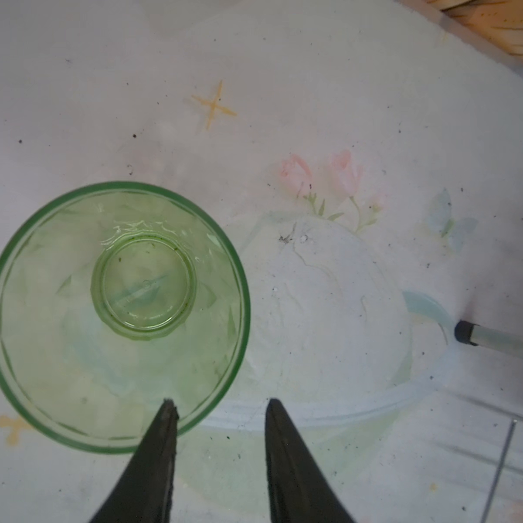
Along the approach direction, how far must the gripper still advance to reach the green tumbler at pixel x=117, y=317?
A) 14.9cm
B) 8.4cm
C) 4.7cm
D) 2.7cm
B)
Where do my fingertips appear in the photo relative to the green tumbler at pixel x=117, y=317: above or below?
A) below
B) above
A)
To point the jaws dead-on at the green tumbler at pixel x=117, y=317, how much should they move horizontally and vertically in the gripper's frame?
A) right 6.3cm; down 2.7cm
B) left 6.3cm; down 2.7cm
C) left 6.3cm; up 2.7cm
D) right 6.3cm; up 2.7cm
B)
